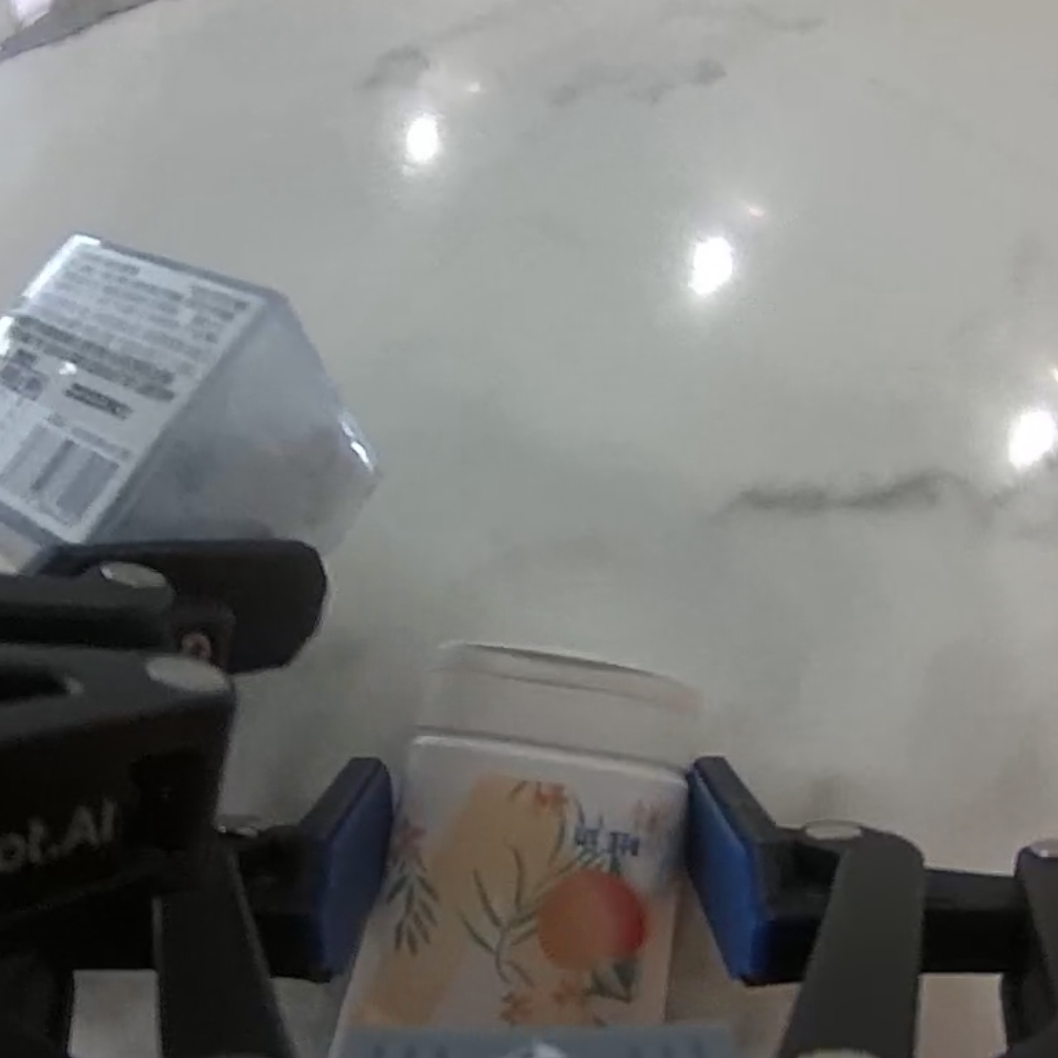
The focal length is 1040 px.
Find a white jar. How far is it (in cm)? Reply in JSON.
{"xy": [529, 896], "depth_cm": 12.1}
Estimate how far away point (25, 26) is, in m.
0.276
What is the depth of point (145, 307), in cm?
13.1
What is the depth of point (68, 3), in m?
0.280
